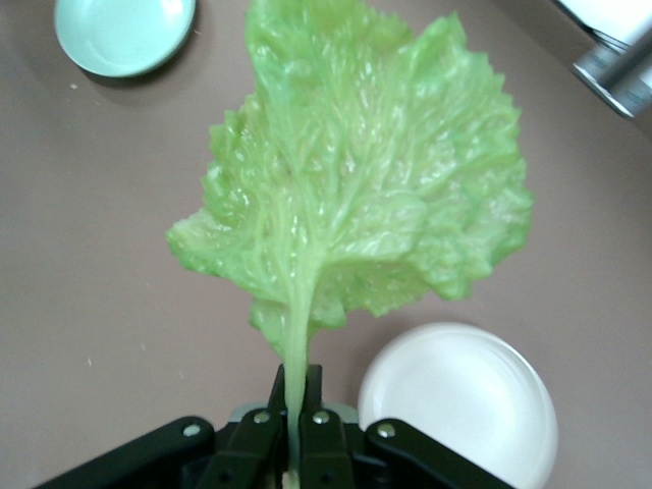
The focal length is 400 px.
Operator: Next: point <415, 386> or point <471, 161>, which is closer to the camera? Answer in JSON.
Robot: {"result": "point <471, 161>"}
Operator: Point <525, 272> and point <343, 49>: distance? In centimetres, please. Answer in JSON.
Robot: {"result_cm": 40.4}
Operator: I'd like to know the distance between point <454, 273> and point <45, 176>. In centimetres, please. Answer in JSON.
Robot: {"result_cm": 61.8}
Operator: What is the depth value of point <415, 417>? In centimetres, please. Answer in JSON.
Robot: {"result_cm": 44.1}
